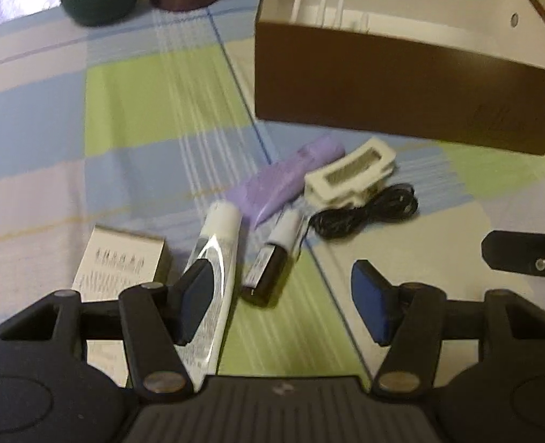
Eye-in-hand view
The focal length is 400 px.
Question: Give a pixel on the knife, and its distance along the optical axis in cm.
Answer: no knife in view

Question: how far apart the small dark bottle near (x=270, y=259) and the spot at (x=421, y=9)
Answer: roughly 43.6 cm

Question: Tell me how far into the scene the spot at (x=490, y=281) sits, measured from the camera.
Answer: roughly 31.1 cm

Question: Which of the spot at (x=153, y=14) and the spot at (x=457, y=151) is the camera farther from?
Answer: the spot at (x=153, y=14)

